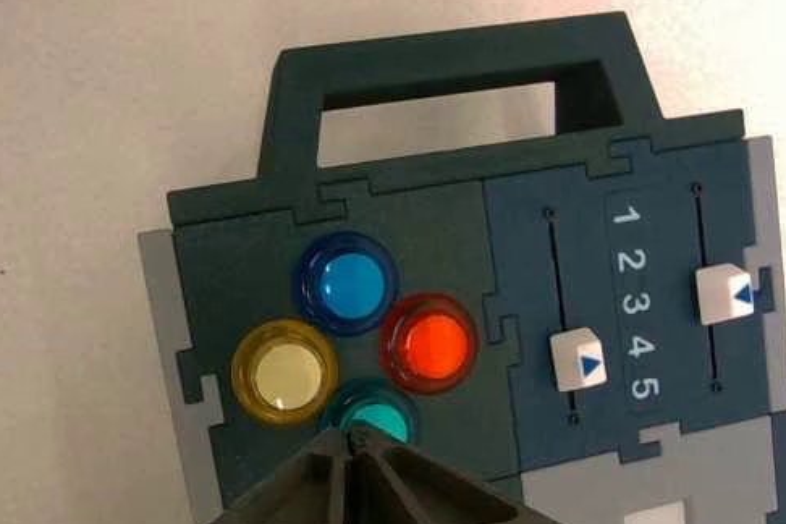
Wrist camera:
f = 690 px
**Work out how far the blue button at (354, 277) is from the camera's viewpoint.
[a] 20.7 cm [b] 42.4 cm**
a

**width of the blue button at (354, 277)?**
2.0 cm.

